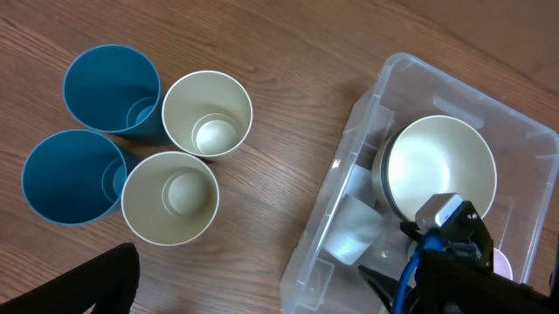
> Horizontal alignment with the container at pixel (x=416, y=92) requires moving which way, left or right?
right
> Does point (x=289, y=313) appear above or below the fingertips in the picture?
below
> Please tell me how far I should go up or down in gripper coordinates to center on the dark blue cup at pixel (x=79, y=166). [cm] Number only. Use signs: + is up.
-8.1
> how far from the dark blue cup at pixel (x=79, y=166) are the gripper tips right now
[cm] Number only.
33.1
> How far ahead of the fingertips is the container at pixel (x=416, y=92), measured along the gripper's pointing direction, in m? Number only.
0.351
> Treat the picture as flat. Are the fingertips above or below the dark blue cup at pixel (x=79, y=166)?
below
